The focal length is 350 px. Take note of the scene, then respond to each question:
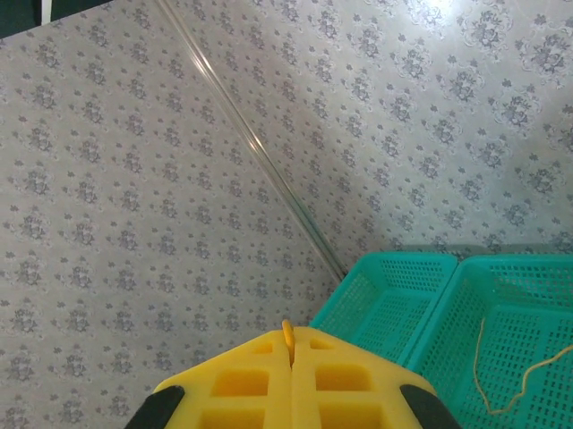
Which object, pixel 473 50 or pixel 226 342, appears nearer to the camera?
pixel 473 50

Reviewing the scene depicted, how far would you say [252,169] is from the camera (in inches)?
37.94

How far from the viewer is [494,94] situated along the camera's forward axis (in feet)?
1.732

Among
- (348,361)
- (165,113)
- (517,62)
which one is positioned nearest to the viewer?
(348,361)

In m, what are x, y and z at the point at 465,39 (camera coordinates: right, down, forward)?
(0.260, -0.257, 0.507)

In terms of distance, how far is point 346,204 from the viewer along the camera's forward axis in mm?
907

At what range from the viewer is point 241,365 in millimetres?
72

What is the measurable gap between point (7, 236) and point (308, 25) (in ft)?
2.239

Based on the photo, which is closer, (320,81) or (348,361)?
(348,361)

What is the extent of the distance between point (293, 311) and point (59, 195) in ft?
2.137

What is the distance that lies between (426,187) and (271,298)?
0.506 metres

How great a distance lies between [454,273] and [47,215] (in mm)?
803

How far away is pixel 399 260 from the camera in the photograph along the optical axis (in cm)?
82.7

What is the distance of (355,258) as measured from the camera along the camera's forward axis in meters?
1.037

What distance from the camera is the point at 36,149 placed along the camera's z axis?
0.675 metres

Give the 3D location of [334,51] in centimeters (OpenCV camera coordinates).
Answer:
(8.7, -30.7, 65.2)

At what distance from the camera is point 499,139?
1.855 ft
